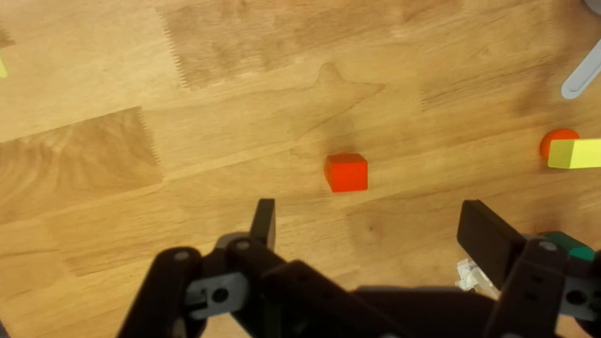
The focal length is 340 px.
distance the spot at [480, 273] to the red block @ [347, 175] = 21.6 cm.
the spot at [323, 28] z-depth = 31.7 cm.
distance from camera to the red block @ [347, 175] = 31.1 cm.
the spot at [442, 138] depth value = 35.3 cm.
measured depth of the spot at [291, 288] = 8.7 cm.
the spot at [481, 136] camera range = 35.6 cm.
